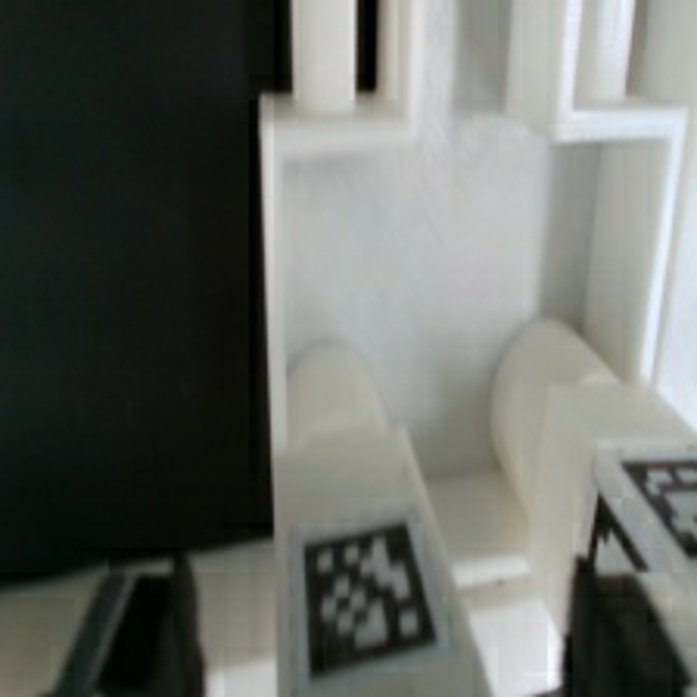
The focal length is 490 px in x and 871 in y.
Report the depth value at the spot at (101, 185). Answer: 126 millimeters
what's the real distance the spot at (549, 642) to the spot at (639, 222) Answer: 73 millimeters
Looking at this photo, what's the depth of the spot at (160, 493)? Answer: 147 millimeters
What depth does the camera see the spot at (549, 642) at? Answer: 148 millimeters
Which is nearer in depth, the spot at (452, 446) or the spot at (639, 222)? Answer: the spot at (639, 222)
